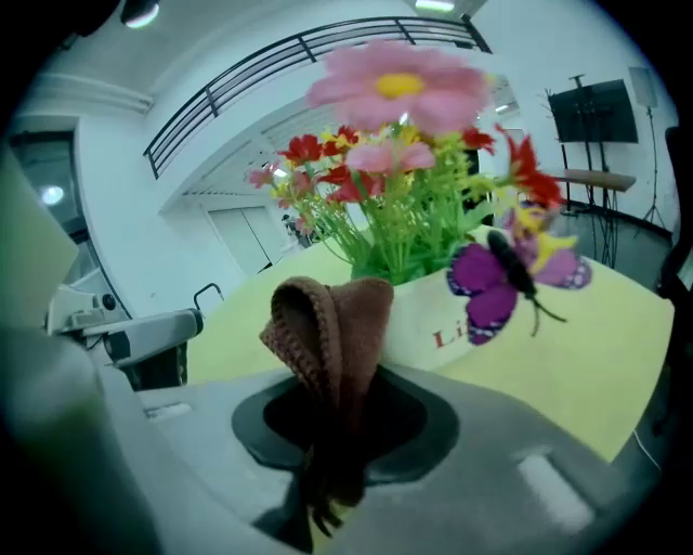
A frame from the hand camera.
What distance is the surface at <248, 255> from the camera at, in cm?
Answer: It's roughly 402.9 cm from the lens.
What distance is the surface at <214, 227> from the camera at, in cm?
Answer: It's roughly 288.1 cm from the lens.
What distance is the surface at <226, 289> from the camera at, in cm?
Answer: It's roughly 281.1 cm from the lens.
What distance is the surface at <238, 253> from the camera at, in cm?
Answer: It's roughly 365.7 cm from the lens.
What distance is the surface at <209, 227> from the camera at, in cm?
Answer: It's roughly 274.8 cm from the lens.
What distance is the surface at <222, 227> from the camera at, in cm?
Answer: It's roughly 330.3 cm from the lens.
